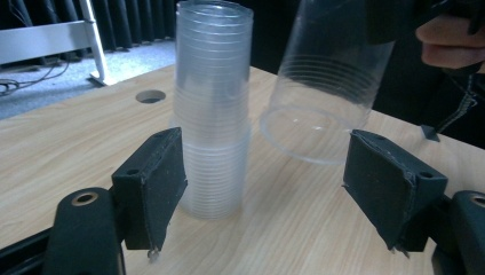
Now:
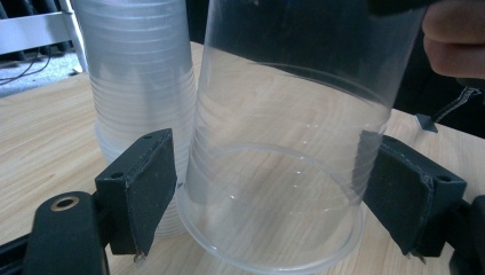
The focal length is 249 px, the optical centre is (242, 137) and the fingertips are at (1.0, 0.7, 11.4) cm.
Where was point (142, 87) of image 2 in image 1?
[212, 94]
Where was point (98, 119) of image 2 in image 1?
[174, 119]
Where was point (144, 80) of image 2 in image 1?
[215, 88]
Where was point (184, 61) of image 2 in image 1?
[245, 73]
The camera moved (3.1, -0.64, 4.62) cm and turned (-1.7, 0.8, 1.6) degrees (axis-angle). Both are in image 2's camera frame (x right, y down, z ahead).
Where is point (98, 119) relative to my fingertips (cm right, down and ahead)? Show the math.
Same point in image 1: (174, 119)
Lens distortion: small
Corrected for the turn = (174, 119) rotated by (1.7, -0.8, -1.6) degrees = (169, 113)
Shift in x = 169 − 98 = 71 px
Pixels from centre = 169 − 242 = -73 px
Depth = (focal length × move right − pixels from centre × move ahead) / shift = (249 × 3.1 − (-73) × 4.62) / 71 = (771.9 − (-337.26)) / 71 = 1109.16 / 71 = 15.6 cm
Right of the camera = (x − centre x) × depth / focal length = (98 − 242) × 15.6 / 249 = -9.0 cm
Down from the camera = (y − centre y) × depth / focal length = (119 − 137) × 15.6 / 249 = -1.1 cm
From the fingertips = (right, down, depth) − fingertips = (-9.0, -1.1, 15.6) − (1.0, 0.7, 11.4) = (-10.0, -1.8, 4.2) cm
Is that point where the fingertips would close? no
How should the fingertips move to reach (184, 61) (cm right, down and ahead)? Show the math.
Same point in image 1: (245, 73)
Lens distortion: small
Corrected for the turn = (245, 73) rotated by (1.7, -0.8, -1.6) degrees = (240, 65)
Shift in x = 240 − 184 = 56 px
Pixels from centre = 240 − 242 = -2 px
Depth = (focal length × move right − pixels from centre × move ahead) / shift = (249 × 3.1 − (-2) × 4.62) / 56 = (771.9 − (-9.24)) / 56 = 781.14 / 56 = 13.9 cm
Right of the camera = (x − centre x) × depth / focal length = (184 − 242) × 13.9 / 249 = -3.2 cm
Down from the camera = (y − centre y) × depth / focal length = (61 − 137) × 13.9 / 249 = -4.2 cm
From the fingertips = (right, down, depth) − fingertips = (-3.2, -4.2, 13.9) − (1.0, 0.7, 11.4) = (-4.2, -4.9, 2.5) cm
Is that point where the fingertips would close? no
